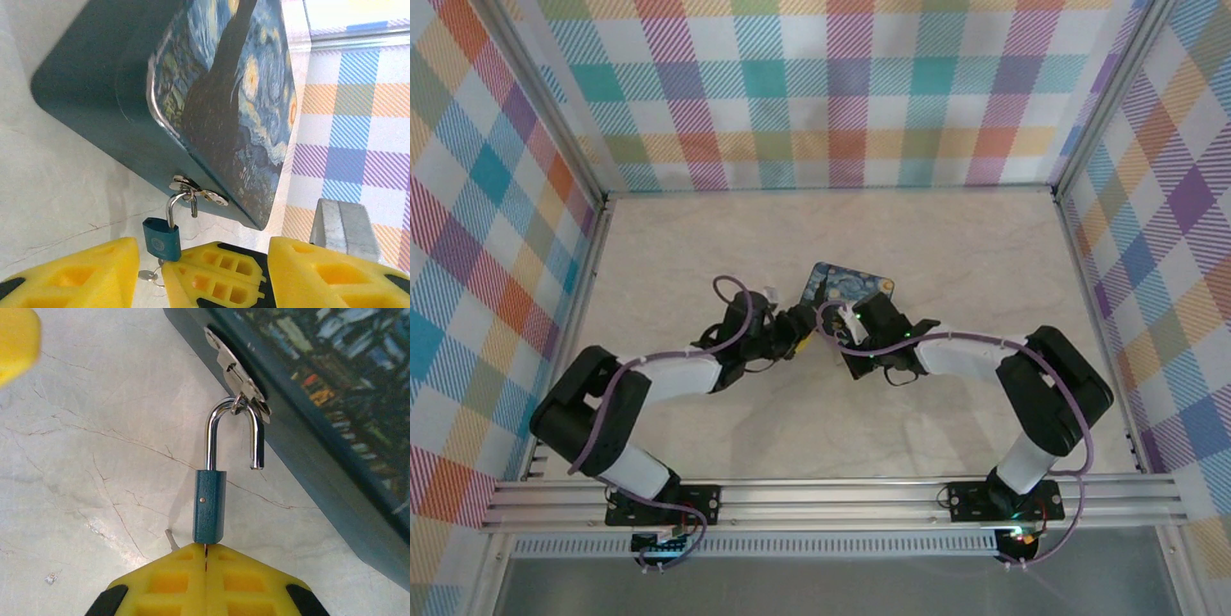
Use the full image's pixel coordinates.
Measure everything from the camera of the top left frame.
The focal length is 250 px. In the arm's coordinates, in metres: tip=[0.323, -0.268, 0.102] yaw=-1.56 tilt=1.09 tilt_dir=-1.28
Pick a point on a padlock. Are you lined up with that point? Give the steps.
Padlock: pixel (160, 239)
Going straight down, the gripper lands at: (65, 207)
Gap right in the image ~ 0.040 m
Gap up in the image ~ -0.030 m
Image right, in the arm's axes = (cos(yaw), sin(yaw)) = (cos(-1.56), sin(-1.56)) = (0.011, -1.000)
Image up, in the arm's axes = (-sin(yaw), cos(yaw)) = (1.000, 0.011)
Move = gap right * image right + gap up * image up = 0.040 * (0.011, -1.000) + (-0.030) * (1.000, 0.011) = (-0.030, -0.040) m
Goal = tip + move = (0.323, -0.268) + (-0.030, -0.040) = (0.293, -0.308) m
Distance to move = sqrt((-0.030)**2 + (-0.040)**2) = 0.050 m
Lined up (within 0.02 m)? 0.050 >= 0.02, so no
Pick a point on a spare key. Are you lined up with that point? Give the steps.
Spare key: pixel (149, 276)
Going straight down, the gripper lands at: (65, 207)
Gap right in the image ~ 0.058 m
Gap up in the image ~ -0.080 m
Image right, in the arm's axes = (cos(yaw), sin(yaw)) = (cos(-1.56), sin(-1.56)) = (0.011, -1.000)
Image up, in the arm's axes = (-sin(yaw), cos(yaw)) = (1.000, 0.011)
Move = gap right * image right + gap up * image up = 0.058 * (0.011, -1.000) + (-0.080) * (1.000, 0.011) = (-0.079, -0.059) m
Goal = tip + move = (0.323, -0.268) + (-0.079, -0.059) = (0.244, -0.327) m
Distance to move = sqrt((-0.079)**2 + (-0.059)**2) = 0.099 m
Lined up (within 0.02 m)? 0.099 >= 0.02, so no
